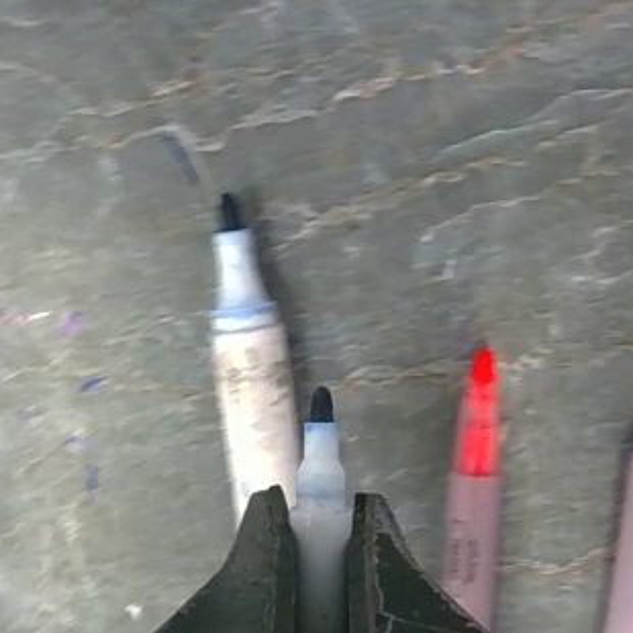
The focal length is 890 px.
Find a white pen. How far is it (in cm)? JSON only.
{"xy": [250, 342], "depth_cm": 17.4}
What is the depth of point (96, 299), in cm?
18.7
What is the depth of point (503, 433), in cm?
18.9
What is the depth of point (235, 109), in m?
0.18
